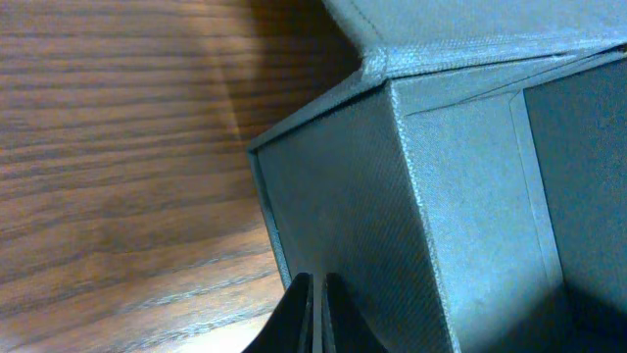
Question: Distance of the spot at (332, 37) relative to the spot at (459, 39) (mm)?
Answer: 94 mm

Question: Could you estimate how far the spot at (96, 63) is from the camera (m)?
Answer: 0.105 m

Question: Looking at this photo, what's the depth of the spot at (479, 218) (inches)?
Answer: 6.8 in

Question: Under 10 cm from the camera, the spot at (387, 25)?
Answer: yes

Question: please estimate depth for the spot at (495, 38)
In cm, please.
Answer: 7.3 cm

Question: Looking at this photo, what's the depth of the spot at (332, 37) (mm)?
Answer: 150 mm

